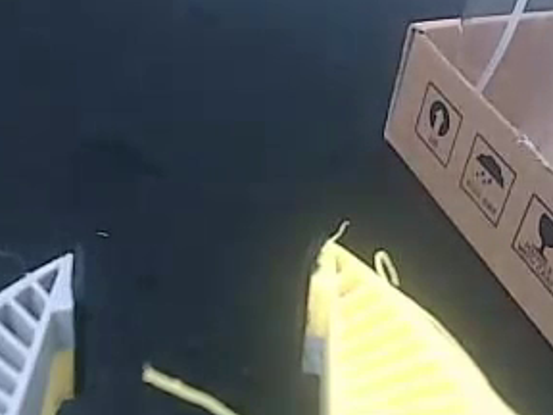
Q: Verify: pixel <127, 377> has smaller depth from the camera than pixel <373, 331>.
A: No
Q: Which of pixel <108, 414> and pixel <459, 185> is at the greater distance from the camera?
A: pixel <459, 185>
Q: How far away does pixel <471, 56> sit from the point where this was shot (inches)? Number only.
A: 12.2
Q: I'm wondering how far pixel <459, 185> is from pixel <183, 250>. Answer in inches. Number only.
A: 3.8
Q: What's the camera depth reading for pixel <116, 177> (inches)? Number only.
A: 12.4
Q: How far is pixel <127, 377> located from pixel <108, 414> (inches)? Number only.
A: 0.5
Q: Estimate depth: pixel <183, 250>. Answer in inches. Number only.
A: 11.5
